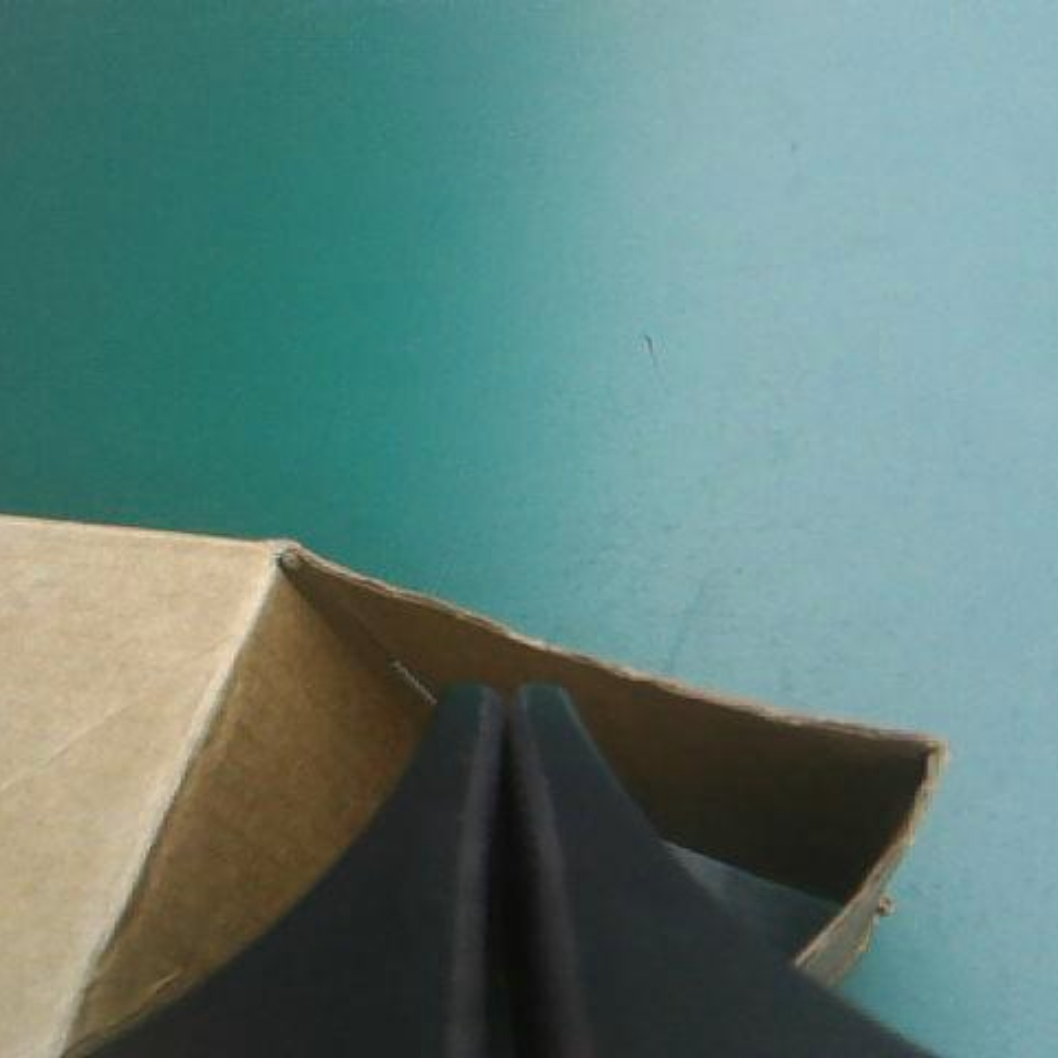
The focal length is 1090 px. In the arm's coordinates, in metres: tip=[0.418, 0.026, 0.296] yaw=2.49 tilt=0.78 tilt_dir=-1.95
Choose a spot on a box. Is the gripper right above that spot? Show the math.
Box: pixel (87, 748)
Spot straight below the gripper: (682, 862)
Offset right in the image ≈ -0.071 m
Offset up in the image ≈ 0.007 m
Image right, in the arm's axes = (cos(yaw), sin(yaw)) = (cos(2.49), sin(2.49)) = (-0.795, 0.606)
Image up, in the arm's axes = (-sin(yaw), cos(yaw)) = (-0.606, -0.795)
Move = offset right × image right + offset up × image up = -0.071 × (-0.795, 0.606) + 0.007 × (-0.606, -0.795) = (0.052, -0.049) m
New position = tip + move = (0.418, 0.026) + (0.052, -0.049) = (0.470, -0.023) m
Length of the move = √(0.052² + (-0.049)²) = 0.071 m
Lined up (within 0.02 m)? 0.071 ≥ 0.02, so no
